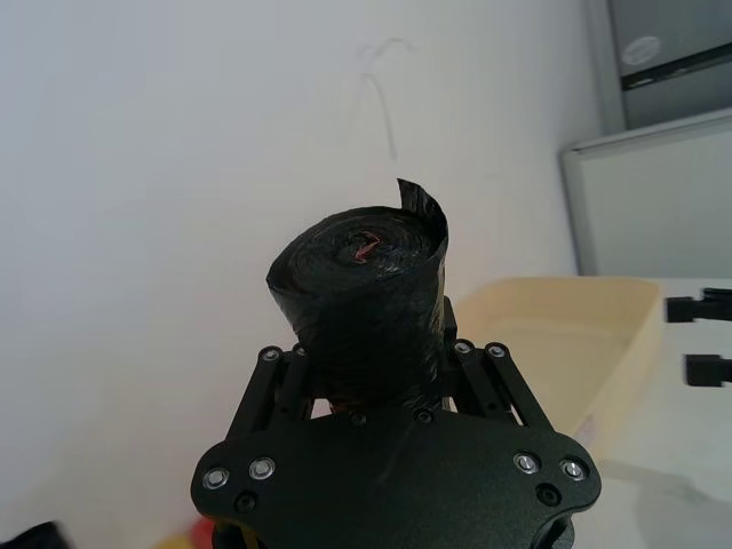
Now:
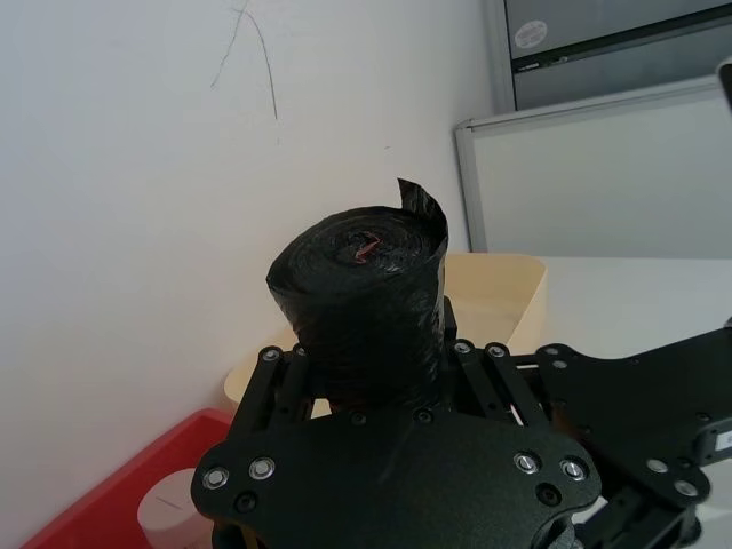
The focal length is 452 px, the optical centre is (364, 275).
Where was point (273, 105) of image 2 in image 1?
[389, 151]
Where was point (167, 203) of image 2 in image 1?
hidden
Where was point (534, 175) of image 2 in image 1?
[648, 195]
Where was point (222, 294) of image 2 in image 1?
hidden
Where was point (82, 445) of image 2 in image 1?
hidden
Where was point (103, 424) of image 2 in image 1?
hidden
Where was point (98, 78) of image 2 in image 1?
[258, 147]
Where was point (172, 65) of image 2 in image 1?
[309, 129]
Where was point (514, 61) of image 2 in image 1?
[623, 78]
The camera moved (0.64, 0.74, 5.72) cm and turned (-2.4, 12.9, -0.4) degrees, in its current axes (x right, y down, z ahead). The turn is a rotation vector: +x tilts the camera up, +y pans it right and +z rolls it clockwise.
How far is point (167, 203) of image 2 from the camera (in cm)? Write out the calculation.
Match in image 1: hidden, so can't triangulate
Estimated depth ≈ 39.8 cm
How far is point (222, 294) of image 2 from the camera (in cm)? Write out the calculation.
Match in image 1: hidden, so can't triangulate
Estimated depth ≈ 45.6 cm
